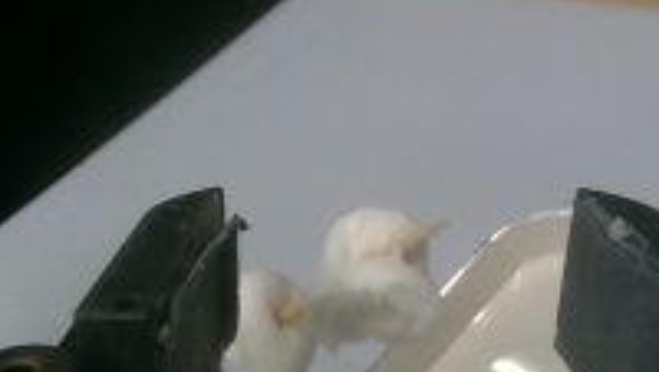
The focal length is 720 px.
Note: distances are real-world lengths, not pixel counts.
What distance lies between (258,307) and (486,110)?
270mm

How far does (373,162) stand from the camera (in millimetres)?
379

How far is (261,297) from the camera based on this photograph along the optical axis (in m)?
0.130

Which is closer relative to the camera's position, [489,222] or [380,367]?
[380,367]

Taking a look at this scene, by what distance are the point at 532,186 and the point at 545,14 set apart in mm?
142

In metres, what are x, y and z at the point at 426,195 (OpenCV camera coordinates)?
(0.047, 0.005, 0.344)

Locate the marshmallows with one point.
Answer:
(344,291)

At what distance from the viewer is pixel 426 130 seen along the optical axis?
0.382 meters

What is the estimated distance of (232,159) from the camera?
17.06 inches

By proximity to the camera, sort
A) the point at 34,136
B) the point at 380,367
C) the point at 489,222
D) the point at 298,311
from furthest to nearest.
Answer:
the point at 34,136 → the point at 489,222 → the point at 380,367 → the point at 298,311

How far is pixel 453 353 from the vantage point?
27.1 cm

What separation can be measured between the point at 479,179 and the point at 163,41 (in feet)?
2.533

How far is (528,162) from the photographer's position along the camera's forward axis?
0.334 metres

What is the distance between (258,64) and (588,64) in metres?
0.233

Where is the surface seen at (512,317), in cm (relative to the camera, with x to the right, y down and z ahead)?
(7.0, 5.1, 27.3)

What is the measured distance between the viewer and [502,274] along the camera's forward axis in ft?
0.928

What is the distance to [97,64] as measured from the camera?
3.195 feet

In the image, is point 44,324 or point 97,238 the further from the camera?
point 97,238
